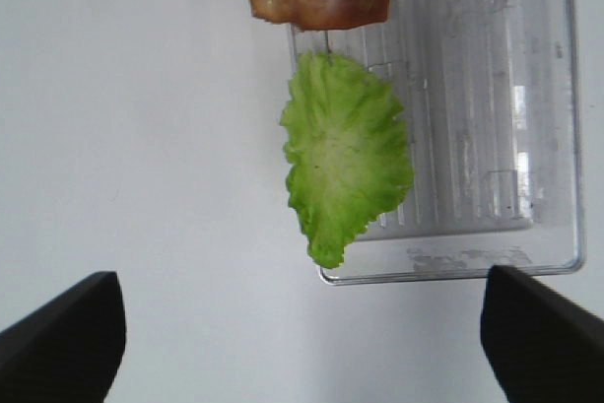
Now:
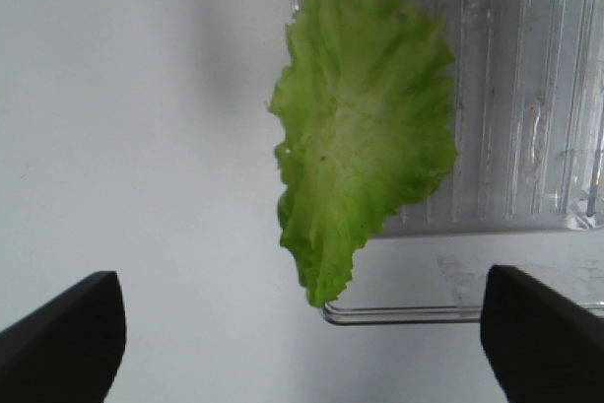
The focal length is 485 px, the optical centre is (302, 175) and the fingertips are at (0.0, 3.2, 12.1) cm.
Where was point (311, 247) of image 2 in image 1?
[309, 215]
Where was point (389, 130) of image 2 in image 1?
[364, 157]
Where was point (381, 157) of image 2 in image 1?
[360, 176]
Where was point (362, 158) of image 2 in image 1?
[346, 175]
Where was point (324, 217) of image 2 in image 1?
[319, 205]
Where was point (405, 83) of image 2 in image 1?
[372, 125]
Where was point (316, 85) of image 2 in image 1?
[309, 118]
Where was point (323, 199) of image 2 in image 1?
[318, 193]
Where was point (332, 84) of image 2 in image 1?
[322, 122]
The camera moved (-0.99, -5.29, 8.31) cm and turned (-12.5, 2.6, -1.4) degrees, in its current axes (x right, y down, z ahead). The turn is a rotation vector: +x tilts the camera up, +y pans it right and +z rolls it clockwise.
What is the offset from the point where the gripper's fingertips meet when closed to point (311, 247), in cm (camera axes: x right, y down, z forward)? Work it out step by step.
Match in image 1: (309, 215)
Lens distortion: small
With the camera's turn undone = (309, 215) rotated by (12.5, -2.6, 1.4) degrees = (287, 109)
Disparity in y = 109 - 247 = -138 px
Pixels from centre = 109 - 175 = -66 px
Depth = (focal length * move down - pixels from centre * move ahead) / disparity = (485 * (-5.29) - (-66) * 8.31) / (-138) = (-2565.65 - (-548.46)) / (-138) = -2017.19 / (-138) = 14.6 cm
Right of the camera = (x - centre x) * depth / focal length = (311 - 302) * 14.6 / 485 = 0.3 cm
Down from the camera = (y - centre y) * depth / focal length = (247 - 175) * 14.6 / 485 = 2.2 cm
From the fingertips = (right, down, depth) - fingertips = (0.3, 2.2, 14.6) - (0.0, 3.2, 12.1) = (0.3, -1.0, 2.5) cm
Between the fingers? no
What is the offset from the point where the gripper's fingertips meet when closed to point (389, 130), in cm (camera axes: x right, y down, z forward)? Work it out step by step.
Match in image 1: (364, 157)
Lens distortion: small
With the camera's turn undone = (364, 157) rotated by (12.5, -2.6, 1.4) degrees = (345, 50)
Disparity in y = 50 - 130 = -80 px
Pixels from centre = 50 - 175 = -125 px
Depth = (focal length * move down - pixels from centre * move ahead) / disparity = (485 * (-5.29) - (-125) * 8.31) / (-80) = (-2565.65 - (-1038.75)) / (-80) = -1526.9 / (-80) = 19.1 cm
Right of the camera = (x - centre x) * depth / focal length = (389 - 302) * 19.1 / 485 = 3.4 cm
Down from the camera = (y - centre y) * depth / focal length = (130 - 175) * 19.1 / 485 = -1.8 cm
From the fingertips = (right, down, depth) - fingertips = (3.4, -1.8, 19.1) - (0.0, 3.2, 12.1) = (3.4, -5.0, 7.0) cm
Between the fingers? no
